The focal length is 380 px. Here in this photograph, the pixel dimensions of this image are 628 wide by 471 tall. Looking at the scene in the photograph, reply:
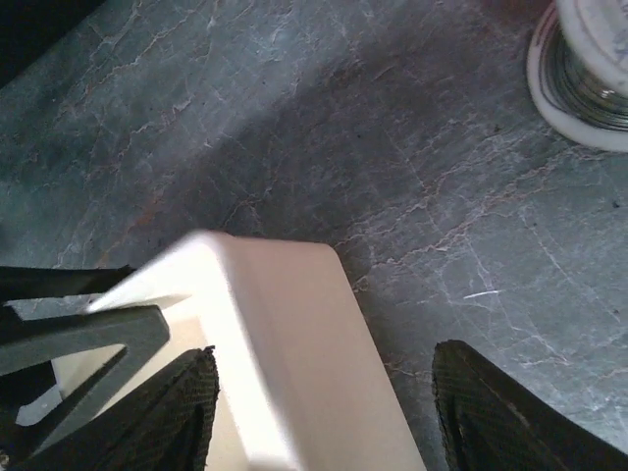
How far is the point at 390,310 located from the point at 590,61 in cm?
11.2

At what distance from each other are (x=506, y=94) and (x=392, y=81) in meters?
0.044

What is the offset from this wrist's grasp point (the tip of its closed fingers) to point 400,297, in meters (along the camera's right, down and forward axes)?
(0.037, -0.006, 0.067)

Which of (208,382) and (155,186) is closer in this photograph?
(208,382)

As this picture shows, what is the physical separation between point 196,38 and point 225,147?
0.058 meters

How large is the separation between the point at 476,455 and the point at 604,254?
97 millimetres

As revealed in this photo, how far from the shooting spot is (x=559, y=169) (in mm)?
136

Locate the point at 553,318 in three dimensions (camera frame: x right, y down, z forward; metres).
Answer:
(0.090, 0.031, 0.140)

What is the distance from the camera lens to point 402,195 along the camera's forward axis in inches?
6.25

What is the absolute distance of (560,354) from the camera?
0.460ft

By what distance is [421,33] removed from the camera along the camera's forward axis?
151 mm

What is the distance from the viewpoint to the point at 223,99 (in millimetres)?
190

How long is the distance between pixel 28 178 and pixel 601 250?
32.4 cm

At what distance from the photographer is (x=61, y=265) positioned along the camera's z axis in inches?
9.91

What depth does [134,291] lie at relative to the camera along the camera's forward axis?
136 mm

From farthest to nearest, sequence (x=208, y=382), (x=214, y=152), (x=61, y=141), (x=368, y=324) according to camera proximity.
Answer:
1. (x=61, y=141)
2. (x=214, y=152)
3. (x=368, y=324)
4. (x=208, y=382)

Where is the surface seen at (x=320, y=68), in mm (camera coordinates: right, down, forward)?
(4, -74, 169)

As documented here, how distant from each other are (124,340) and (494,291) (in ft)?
0.469

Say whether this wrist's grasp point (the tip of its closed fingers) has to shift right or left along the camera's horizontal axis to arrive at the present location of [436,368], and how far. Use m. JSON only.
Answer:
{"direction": "right", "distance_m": 0.030}

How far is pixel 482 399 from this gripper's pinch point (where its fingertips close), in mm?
41

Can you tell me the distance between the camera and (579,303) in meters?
0.136

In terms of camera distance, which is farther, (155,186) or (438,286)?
(155,186)

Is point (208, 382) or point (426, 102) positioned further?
point (426, 102)

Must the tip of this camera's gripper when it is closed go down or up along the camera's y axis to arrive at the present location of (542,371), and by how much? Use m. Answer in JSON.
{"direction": "down", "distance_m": 0.019}

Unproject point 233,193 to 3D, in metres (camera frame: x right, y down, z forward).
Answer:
(-0.040, -0.020, 0.192)

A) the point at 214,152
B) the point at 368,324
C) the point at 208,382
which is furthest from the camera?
the point at 214,152

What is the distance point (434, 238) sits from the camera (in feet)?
0.509
